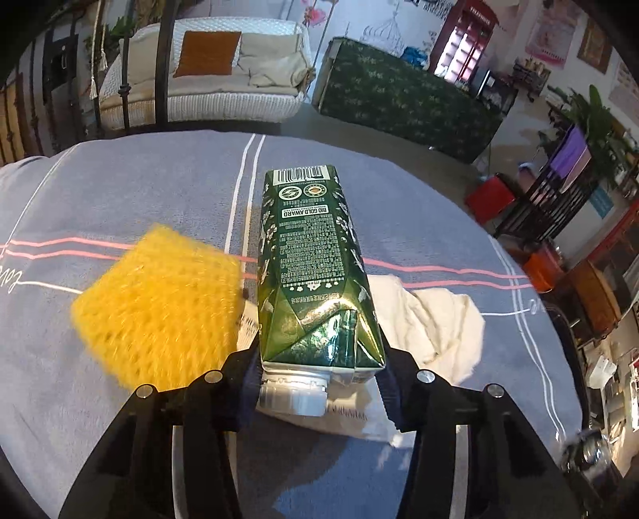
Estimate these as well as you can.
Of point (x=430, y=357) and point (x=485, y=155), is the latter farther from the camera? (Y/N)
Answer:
Y.
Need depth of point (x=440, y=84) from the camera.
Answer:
Roughly 150.9 cm.
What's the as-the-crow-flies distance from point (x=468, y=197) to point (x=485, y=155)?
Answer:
Roughly 126.2 cm.
